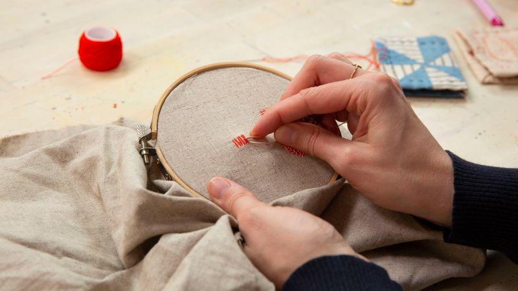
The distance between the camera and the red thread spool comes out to 70.1 cm.
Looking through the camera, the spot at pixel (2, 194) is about 51.0 cm away.
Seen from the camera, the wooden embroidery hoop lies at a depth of 55.6 cm.
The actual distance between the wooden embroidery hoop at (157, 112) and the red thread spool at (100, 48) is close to 17.7 cm.
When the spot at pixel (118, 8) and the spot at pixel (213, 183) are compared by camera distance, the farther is the spot at pixel (118, 8).
